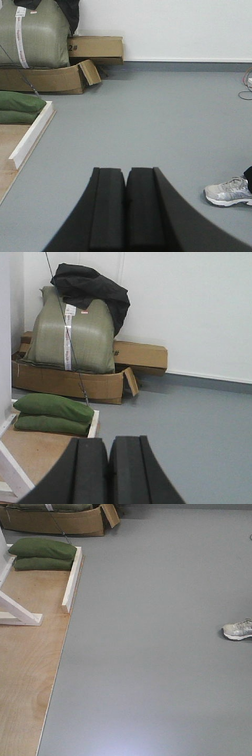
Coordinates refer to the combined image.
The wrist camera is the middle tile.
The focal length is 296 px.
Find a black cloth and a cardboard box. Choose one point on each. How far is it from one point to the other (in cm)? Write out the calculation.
Black cloth: pixel (94, 285), depth ≈ 211.4 cm
Cardboard box: pixel (62, 380), depth ≈ 212.2 cm
Offset in the image plane ≈ 71.5 cm
Depth offset = 212.2 - 211.4 = 0.8 cm
Total distance = √(offset in the image plane² + depth offset²) = √(71.5² + 0.8²) = 71.5 cm
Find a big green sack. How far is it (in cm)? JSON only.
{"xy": [70, 330], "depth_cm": 204.1}
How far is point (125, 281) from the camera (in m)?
2.38
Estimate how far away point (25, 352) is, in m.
2.35
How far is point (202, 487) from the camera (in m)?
1.48
